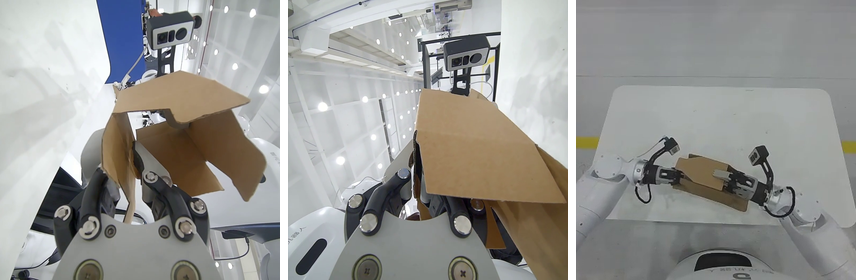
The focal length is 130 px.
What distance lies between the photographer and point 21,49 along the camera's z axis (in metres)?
0.170

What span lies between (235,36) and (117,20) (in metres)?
6.640

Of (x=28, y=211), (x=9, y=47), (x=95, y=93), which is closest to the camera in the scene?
(x=9, y=47)

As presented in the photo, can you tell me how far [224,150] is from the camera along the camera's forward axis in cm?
10.8

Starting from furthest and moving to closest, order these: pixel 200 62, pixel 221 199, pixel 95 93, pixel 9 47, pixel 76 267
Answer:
pixel 200 62
pixel 95 93
pixel 221 199
pixel 9 47
pixel 76 267

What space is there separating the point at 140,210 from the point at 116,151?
0.311 metres

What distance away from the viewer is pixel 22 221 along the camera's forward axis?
16.1 cm

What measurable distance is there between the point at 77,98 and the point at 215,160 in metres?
0.326

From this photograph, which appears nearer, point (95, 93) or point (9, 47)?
point (9, 47)

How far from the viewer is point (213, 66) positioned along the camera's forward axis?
6.349 metres

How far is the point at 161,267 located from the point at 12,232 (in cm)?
21.6

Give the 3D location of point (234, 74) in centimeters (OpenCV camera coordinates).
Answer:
(399.9, -275.4, 523.1)

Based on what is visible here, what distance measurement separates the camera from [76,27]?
0.306 metres

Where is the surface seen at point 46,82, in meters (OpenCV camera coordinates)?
(-0.168, -0.103, 0.219)

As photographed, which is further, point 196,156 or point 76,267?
point 196,156

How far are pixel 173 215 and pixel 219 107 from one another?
0.221ft

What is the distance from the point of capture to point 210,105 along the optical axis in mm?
80

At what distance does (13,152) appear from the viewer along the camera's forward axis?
15.8 cm

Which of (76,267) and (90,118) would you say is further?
(90,118)

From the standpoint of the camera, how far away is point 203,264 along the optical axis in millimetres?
46

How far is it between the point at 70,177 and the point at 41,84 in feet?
2.204

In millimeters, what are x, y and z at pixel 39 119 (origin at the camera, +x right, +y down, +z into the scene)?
(-167, -35, 203)

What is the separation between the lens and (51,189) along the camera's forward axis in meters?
0.642
